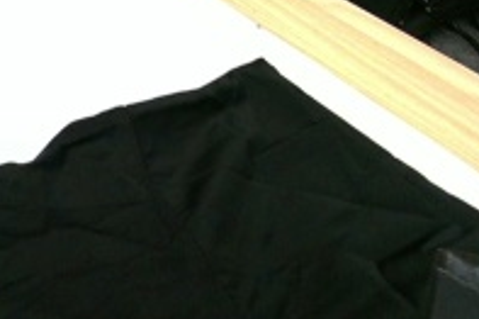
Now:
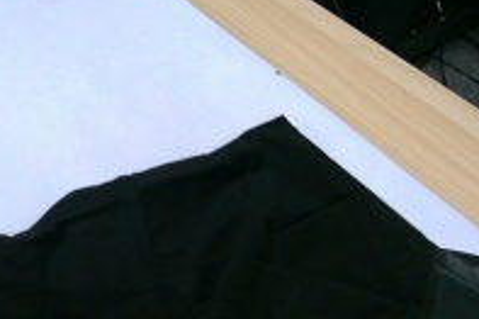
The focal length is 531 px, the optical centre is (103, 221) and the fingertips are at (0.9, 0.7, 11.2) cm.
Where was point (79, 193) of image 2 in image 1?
[77, 123]
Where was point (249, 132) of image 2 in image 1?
[231, 72]
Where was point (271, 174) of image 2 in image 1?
[251, 105]
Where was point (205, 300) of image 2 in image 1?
[193, 208]
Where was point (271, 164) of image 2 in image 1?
[251, 97]
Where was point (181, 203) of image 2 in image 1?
[170, 129]
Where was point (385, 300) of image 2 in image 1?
[354, 206]
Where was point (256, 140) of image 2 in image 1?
[238, 77]
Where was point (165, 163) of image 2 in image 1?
[155, 97]
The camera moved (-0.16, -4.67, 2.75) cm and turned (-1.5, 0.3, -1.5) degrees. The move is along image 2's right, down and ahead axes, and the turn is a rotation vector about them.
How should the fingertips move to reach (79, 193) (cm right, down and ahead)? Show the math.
Same point in image 1: (77, 123)
Lens distortion: small
With the camera's turn undone = (77, 123) rotated by (1.5, -0.3, 1.5) degrees = (77, 108)
Parallax in y = 108 - 193 = -85 px
Pixels from centre = 108 - 221 = -113 px
Depth = (focal length * move down - pixels from centre * move ahead) / parallax = (531 * (-4.67) - (-113) * 2.75) / (-85) = (-2479.77 - (-310.75)) / (-85) = -2169.02 / (-85) = 25.5 cm
Right of the camera = (x - centre x) * depth / focal length = (79 - 103) * 25.5 / 531 = -1.2 cm
Down from the camera = (y - centre y) * depth / focal length = (193 - 221) * 25.5 / 531 = -1.3 cm
Offset = (right, down, depth) - fingertips = (-1.2, -1.3, 25.5) - (0.9, 0.7, 11.2) = (-2.1, -2.0, 14.3) cm
Would closing now pinch that exact spot? no
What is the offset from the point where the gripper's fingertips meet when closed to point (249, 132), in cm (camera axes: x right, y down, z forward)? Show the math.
Same point in image 1: (231, 72)
Lens distortion: small
With the camera's turn undone = (231, 72) rotated by (1.5, -0.3, 1.5) degrees = (233, 60)
Parallax in y = 60 - 132 = -72 px
Pixels from centre = 60 - 221 = -161 px
Depth = (focal length * move down - pixels from centre * move ahead) / parallax = (531 * (-4.67) - (-161) * 2.75) / (-72) = (-2479.77 - (-442.75)) / (-72) = -2037.02 / (-72) = 28.3 cm
Right of the camera = (x - centre x) * depth / focal length = (249 - 103) * 28.3 / 531 = 7.8 cm
Down from the camera = (y - centre y) * depth / focal length = (132 - 221) * 28.3 / 531 = -4.7 cm
Offset = (right, down, depth) - fingertips = (7.8, -4.7, 28.3) - (0.9, 0.7, 11.2) = (6.9, -5.4, 17.1) cm
Would closing now pinch that exact spot? no
